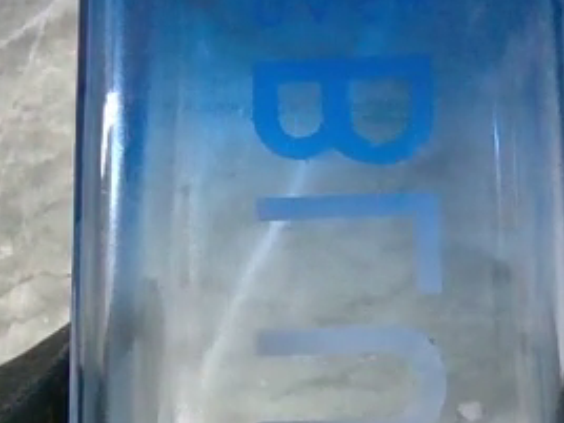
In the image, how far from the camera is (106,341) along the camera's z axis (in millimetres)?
104

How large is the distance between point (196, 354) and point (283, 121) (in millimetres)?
28

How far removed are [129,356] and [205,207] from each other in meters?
0.018

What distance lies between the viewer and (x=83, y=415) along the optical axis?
4.07 inches

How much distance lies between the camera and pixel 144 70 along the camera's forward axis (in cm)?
10.7

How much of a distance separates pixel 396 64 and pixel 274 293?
0.029 m

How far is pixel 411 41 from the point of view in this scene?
103 millimetres

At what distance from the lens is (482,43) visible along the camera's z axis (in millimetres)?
103

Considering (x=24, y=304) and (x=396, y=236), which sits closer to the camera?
(x=396, y=236)

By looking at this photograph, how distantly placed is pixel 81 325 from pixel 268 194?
0.084ft

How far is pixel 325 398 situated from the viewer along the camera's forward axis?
0.325ft

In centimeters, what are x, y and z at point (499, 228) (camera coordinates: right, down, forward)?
(2.4, 0.2, 10.0)

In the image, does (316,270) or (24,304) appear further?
(24,304)

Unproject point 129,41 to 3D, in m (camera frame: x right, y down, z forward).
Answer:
(-0.017, -0.020, 0.108)

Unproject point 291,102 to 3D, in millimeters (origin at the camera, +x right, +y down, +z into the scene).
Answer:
(1, -12, 104)

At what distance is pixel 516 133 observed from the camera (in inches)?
3.97

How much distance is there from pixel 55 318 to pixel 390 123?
144mm

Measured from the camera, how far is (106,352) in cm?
10.4

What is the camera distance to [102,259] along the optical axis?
105 mm

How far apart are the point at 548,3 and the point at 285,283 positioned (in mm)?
44
